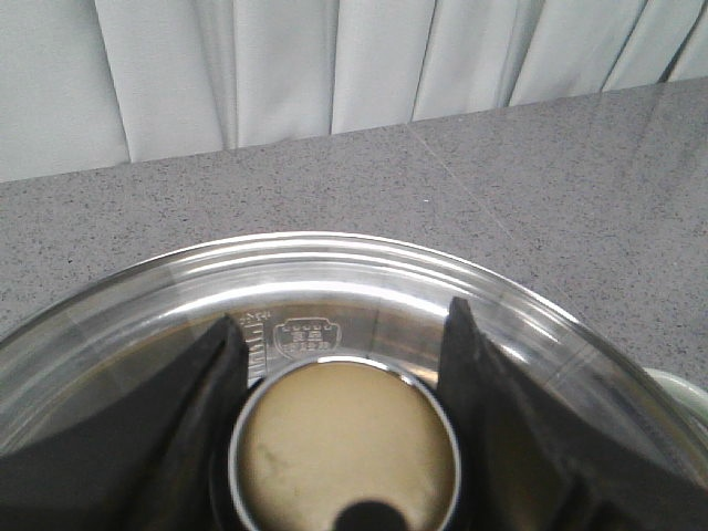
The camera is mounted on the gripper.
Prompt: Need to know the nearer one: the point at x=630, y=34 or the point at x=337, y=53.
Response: The point at x=337, y=53

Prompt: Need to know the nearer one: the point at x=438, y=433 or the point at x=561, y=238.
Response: The point at x=438, y=433

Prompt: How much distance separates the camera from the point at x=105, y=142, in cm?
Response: Approx. 45.3 cm

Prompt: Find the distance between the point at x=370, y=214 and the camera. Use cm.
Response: Approx. 45.5 cm

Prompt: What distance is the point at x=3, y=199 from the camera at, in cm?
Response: Approx. 42.6 cm

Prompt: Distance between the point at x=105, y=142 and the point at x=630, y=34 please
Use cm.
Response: Approx. 56.6 cm

